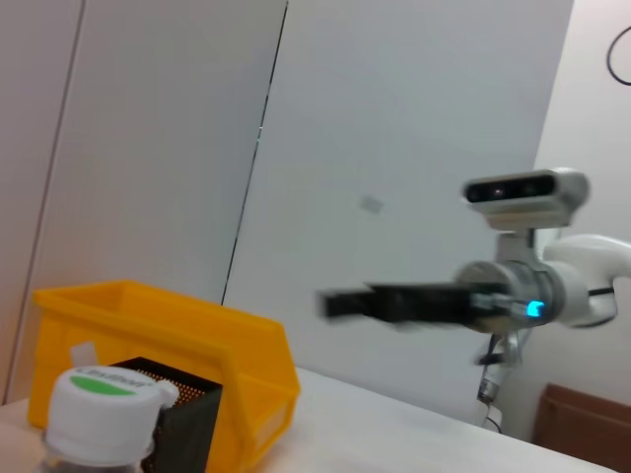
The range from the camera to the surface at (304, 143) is 0.91 m.
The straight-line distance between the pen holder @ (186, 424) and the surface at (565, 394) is 2.52 m.
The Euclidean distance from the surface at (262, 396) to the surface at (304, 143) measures 0.44 m.
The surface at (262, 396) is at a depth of 0.59 m.
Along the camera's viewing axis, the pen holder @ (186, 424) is 0.37 m out.
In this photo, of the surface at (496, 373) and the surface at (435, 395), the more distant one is the surface at (496, 373).
